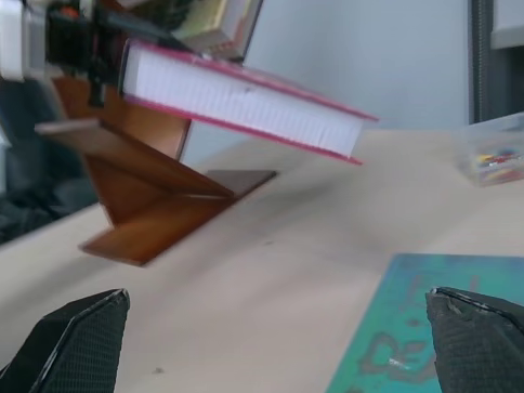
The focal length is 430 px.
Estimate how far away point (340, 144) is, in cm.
31.4
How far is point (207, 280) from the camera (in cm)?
46.0
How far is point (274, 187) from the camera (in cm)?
64.3
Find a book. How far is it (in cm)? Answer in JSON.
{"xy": [224, 94], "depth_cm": 29.9}
